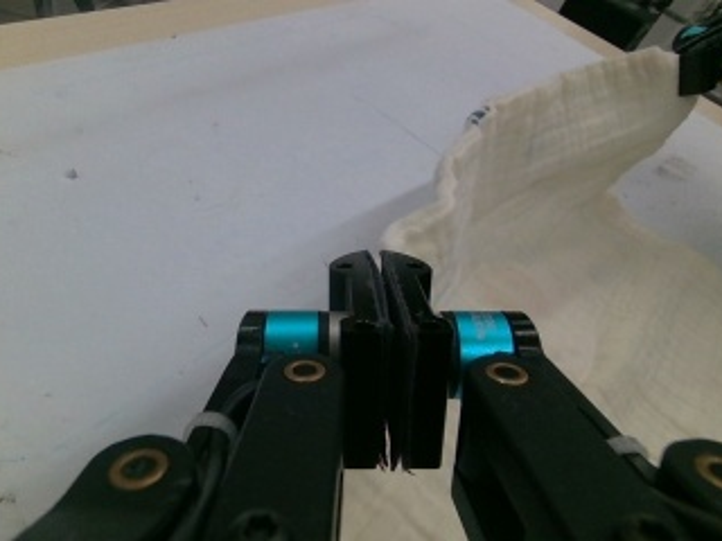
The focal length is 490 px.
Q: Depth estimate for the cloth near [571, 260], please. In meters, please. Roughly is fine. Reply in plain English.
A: The depth is 0.29 meters.
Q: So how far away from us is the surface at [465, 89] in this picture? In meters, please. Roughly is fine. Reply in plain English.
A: Maybe 0.39 meters.
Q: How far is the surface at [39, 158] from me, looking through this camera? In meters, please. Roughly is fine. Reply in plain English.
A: Close to 0.22 meters.
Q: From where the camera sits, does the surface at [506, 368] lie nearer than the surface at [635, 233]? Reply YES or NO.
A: YES
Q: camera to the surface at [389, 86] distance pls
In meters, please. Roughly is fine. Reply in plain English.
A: That's 0.36 meters.
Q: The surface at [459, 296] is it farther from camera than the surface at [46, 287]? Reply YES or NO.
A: YES
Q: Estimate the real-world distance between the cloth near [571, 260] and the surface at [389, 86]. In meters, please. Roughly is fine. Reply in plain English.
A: Roughly 0.18 meters.
